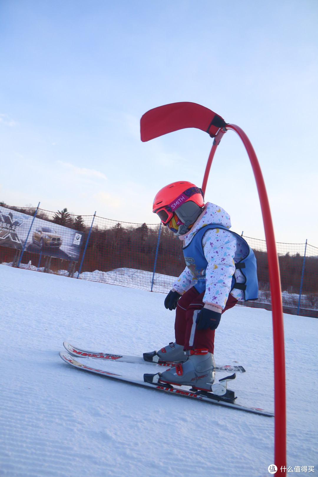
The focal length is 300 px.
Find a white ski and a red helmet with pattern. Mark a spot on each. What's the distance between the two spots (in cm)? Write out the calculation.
White ski: pixel (164, 388), depth ≈ 132.8 cm
Red helmet with pattern: pixel (179, 205), depth ≈ 163.5 cm
Gap in the image plane ≈ 84.5 cm
Depth gap = 163.5 - 132.8 = 30.7 cm
Distance = √(gap in the image plane² + depth gap²) = √(84.5² + 30.7²) = 89.9 cm
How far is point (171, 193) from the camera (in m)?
1.653
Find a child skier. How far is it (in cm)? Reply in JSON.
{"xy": [200, 283], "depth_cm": 169.6}
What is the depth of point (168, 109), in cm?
167.1
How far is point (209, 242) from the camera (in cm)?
151.7
